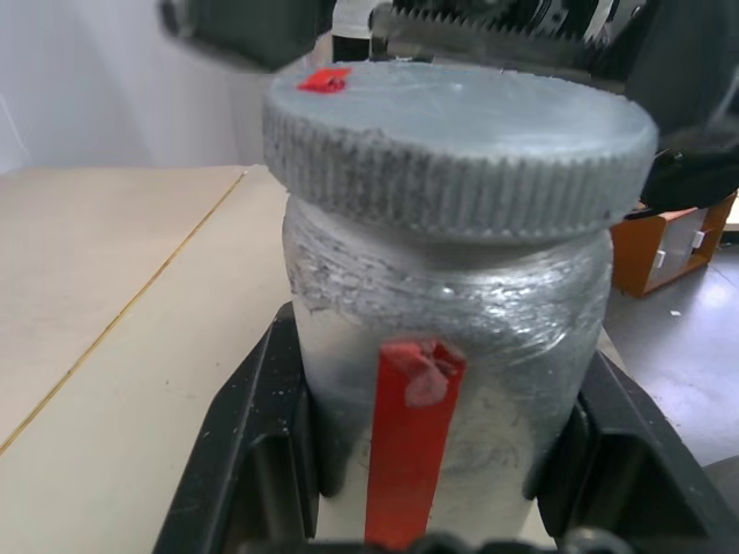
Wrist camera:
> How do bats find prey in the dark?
Many bats use echolocation, making calls and listening for the echoes.
> Which has the larger distance to the camera, the spot at (432, 31) or the spot at (102, 306)?
the spot at (102, 306)
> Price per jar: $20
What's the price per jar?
$20
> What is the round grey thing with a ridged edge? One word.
Lid
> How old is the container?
Can't tell from the photo.
> Measure the straight-line distance from the spot at (463, 519) to the jar at (449, 311).
3.6 centimetres
> Which one is more distant from the lens: the spot at (517, 57) or the spot at (463, 519)?
the spot at (517, 57)
> Tell me the distance from the camera to the jar at (449, 311).
5.3 centimetres
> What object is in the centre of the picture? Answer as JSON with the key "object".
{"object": "jar"}
